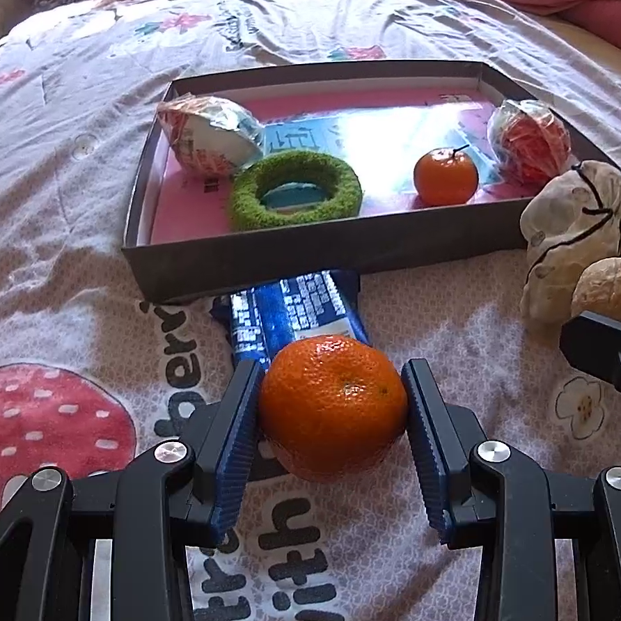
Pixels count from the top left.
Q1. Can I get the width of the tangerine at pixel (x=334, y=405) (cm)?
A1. 3.7 cm.

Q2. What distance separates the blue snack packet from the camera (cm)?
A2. 16.7 cm.

